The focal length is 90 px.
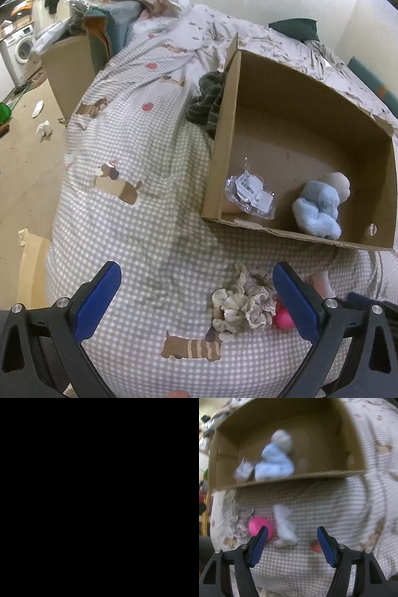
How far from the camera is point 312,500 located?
0.151 meters

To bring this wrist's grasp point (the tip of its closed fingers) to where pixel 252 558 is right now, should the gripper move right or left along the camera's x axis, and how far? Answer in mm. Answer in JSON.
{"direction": "left", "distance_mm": 31}

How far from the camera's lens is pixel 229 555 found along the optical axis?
0.056 m

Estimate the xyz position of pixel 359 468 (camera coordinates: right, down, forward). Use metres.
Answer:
(0.070, -0.034, 0.088)

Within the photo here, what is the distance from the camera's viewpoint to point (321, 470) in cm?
16.7

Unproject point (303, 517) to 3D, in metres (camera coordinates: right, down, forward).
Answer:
(0.008, 0.032, 0.151)

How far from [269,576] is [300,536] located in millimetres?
106

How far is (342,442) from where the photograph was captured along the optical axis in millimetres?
132

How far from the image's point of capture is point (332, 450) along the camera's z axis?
0.533 feet

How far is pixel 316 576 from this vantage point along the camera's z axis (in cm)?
11.2

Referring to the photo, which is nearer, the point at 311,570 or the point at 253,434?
the point at 311,570

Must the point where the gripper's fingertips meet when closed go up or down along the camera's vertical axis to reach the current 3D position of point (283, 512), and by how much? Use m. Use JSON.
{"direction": "up", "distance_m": 0.021}

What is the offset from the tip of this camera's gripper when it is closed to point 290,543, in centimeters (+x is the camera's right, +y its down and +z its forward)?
(-0.6, 2.4, 0.6)

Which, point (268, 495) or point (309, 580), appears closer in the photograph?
point (309, 580)

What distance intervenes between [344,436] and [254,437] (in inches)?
9.19

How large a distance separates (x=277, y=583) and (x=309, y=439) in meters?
0.305

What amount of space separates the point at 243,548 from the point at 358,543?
14.0 centimetres

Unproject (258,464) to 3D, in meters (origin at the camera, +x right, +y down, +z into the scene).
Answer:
(-0.076, -0.064, 0.162)

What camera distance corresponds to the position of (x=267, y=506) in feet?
0.568

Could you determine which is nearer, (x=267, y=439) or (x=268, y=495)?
(x=268, y=495)

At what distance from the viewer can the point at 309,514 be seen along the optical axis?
5.86 inches

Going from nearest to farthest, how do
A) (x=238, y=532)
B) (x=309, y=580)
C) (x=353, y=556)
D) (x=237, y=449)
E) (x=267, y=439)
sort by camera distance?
1. (x=353, y=556)
2. (x=309, y=580)
3. (x=238, y=532)
4. (x=267, y=439)
5. (x=237, y=449)

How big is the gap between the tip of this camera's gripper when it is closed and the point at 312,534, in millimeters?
36

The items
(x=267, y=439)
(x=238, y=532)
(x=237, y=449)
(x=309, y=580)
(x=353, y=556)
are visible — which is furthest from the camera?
(x=237, y=449)

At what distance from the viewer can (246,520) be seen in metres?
0.168

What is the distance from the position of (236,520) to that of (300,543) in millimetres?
131

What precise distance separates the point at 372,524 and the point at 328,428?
0.204 meters
